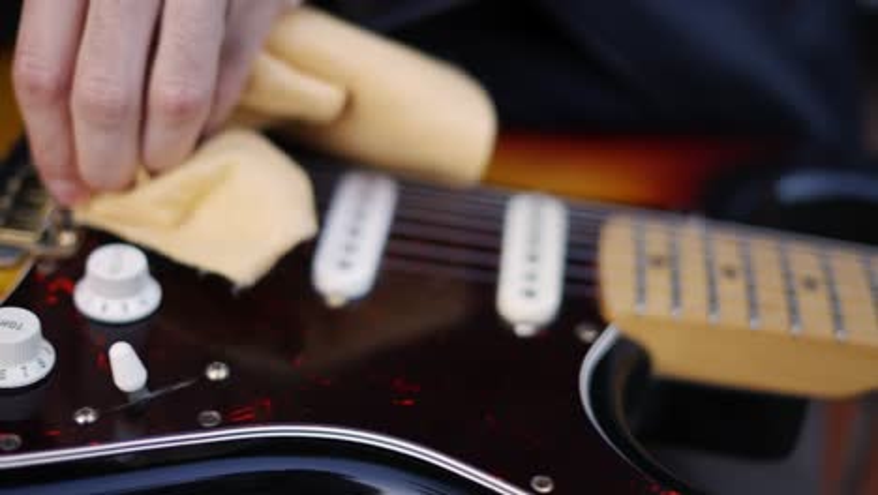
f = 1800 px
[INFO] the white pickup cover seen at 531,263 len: 7.5cm
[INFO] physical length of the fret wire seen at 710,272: 5.3cm
